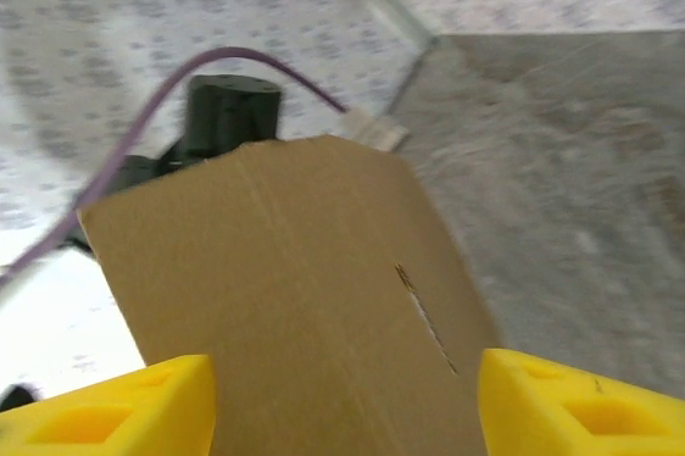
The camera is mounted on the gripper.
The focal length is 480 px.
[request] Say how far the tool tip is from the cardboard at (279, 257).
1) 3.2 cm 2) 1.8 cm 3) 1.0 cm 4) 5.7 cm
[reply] 1
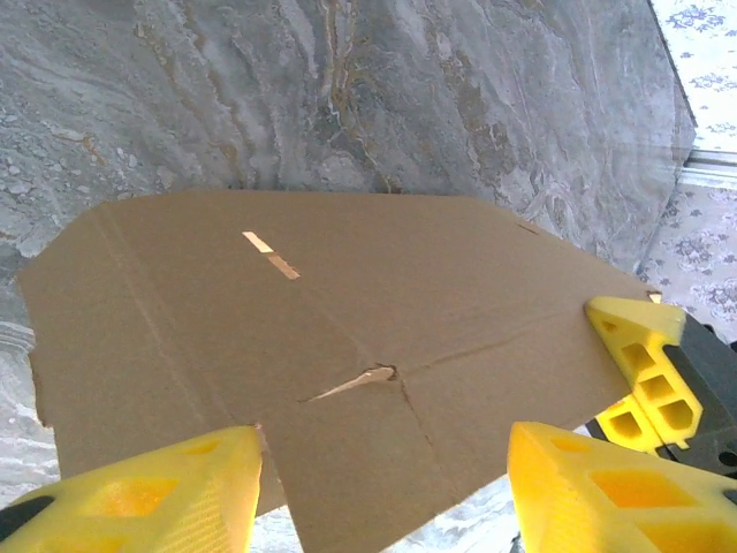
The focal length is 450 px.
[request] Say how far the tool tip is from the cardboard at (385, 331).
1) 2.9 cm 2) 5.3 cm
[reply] 2
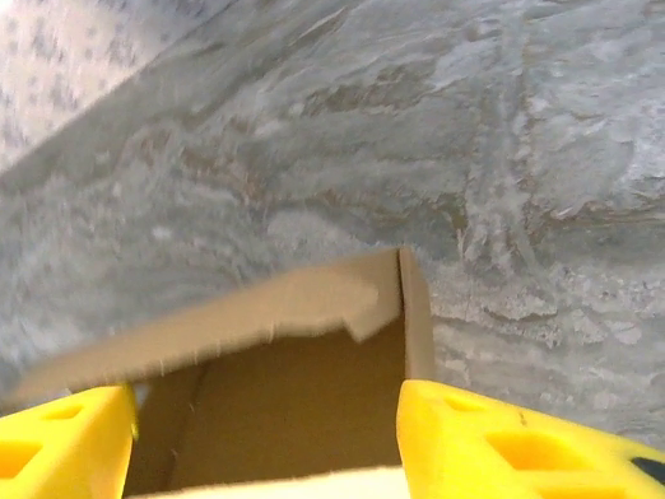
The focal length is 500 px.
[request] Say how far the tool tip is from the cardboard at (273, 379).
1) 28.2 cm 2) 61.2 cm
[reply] 1
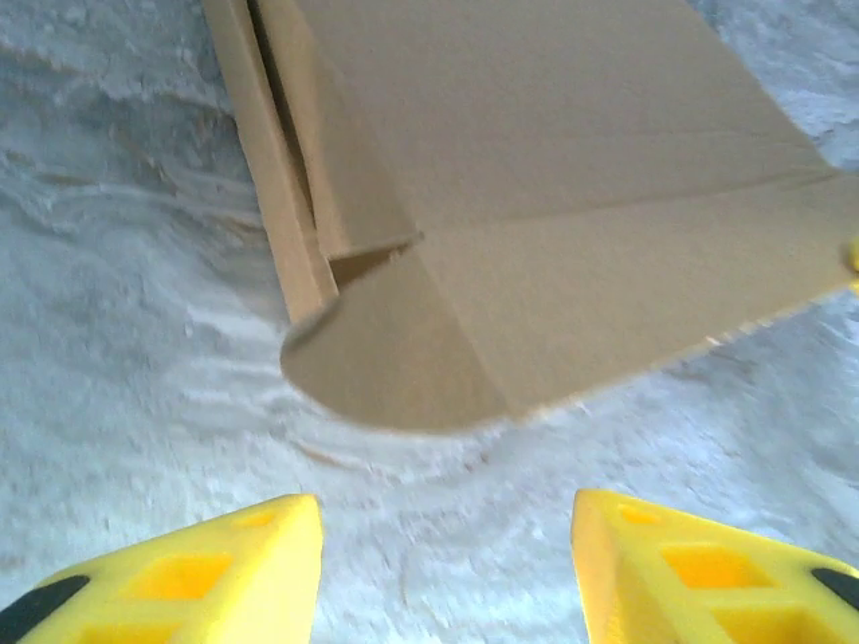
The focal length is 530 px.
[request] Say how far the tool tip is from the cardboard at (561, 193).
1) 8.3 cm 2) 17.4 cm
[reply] 1
